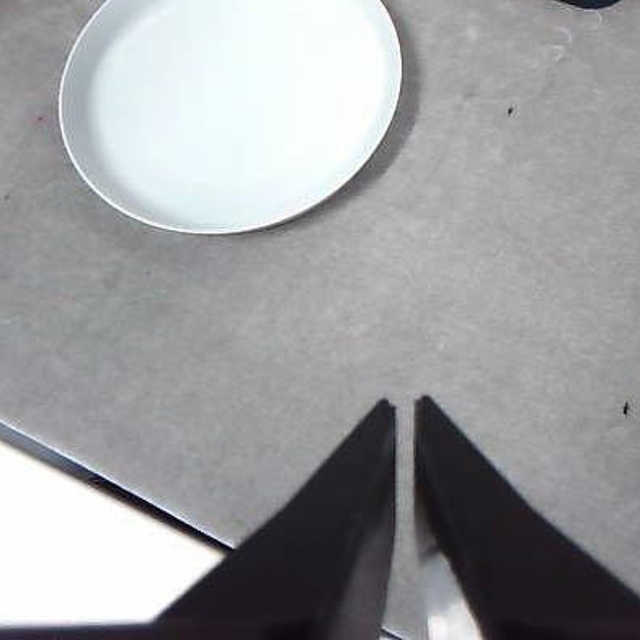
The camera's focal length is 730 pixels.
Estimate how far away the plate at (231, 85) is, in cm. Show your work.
Real size ≈ 18.3 cm
Edge pixels: (61, 87), (399, 87)
Size in the image = 399 − 61 = 338 px
Depth = focal length × real size / size in the image = 730 × 18.3 / 338 = 39.5 cm
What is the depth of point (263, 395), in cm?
34.9
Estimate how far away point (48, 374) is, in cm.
36.0
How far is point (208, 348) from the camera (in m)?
0.359
